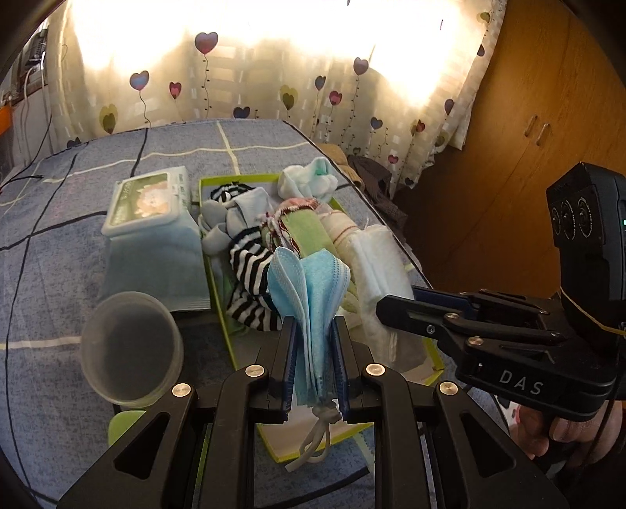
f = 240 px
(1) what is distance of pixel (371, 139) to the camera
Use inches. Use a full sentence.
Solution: The z-distance from the camera to pixel (371, 139) is 31.4 inches.
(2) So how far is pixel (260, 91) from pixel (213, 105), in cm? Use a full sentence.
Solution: The direct distance between pixel (260, 91) and pixel (213, 105) works out to 13.0 centimetres.
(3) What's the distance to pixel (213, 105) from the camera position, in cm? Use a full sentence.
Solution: Pixel (213, 105) lies at roughly 49.2 centimetres from the camera.
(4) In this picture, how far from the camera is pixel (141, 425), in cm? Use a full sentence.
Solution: In camera coordinates, pixel (141, 425) has a depth of 4.5 centimetres.
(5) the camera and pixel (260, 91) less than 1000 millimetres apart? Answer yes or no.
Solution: Yes
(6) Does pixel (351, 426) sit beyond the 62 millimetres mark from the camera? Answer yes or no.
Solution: Yes
